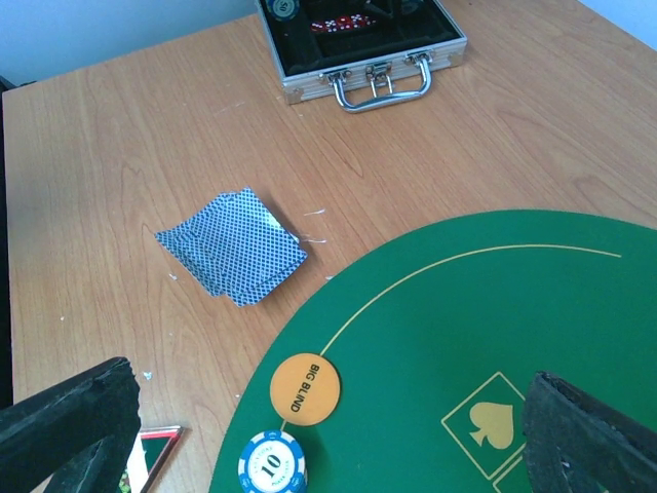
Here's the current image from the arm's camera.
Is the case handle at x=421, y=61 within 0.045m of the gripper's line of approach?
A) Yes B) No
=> B)
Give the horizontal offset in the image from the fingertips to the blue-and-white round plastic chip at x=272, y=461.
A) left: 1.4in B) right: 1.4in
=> A)
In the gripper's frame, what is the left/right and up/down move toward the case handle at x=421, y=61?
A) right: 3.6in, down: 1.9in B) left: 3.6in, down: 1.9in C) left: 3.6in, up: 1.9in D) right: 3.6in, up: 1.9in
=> D)
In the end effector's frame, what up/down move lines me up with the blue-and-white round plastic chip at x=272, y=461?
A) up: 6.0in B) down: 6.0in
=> B)
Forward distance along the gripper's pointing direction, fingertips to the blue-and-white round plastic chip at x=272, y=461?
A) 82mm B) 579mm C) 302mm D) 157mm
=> A)
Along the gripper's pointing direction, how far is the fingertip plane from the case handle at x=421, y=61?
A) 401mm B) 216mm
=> A)
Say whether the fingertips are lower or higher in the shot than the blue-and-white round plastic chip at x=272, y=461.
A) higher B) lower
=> A)
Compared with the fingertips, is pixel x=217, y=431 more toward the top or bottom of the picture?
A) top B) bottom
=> B)
